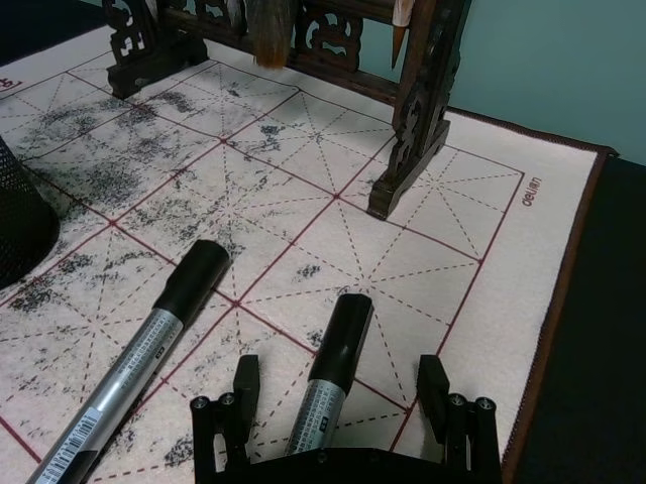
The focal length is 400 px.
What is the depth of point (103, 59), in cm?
37.9
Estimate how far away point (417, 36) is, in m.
0.209
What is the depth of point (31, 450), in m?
0.160
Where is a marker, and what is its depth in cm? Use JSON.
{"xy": [75, 451], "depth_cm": 14.7}
